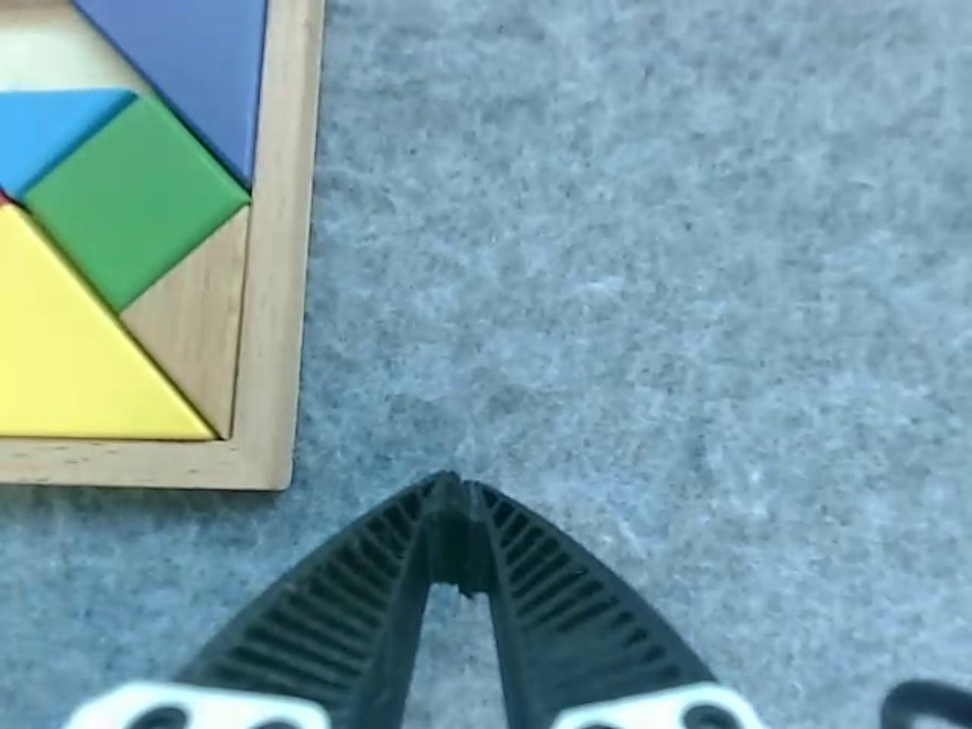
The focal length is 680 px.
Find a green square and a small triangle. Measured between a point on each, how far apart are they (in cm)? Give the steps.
Green square: at (135, 198), depth ≈ 14.1 cm
Small triangle: at (189, 327), depth ≈ 13.8 cm
Gap in the image plane ≈ 3.0 cm
Depth gap = 14.1 - 13.8 = 0.3 cm
Straight-line distance = √(gap in the image plane² + depth gap²) = √(3.0² + 0.3²) = 3.0 cm
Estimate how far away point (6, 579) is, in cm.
13.9
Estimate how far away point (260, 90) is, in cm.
14.6
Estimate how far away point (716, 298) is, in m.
0.142
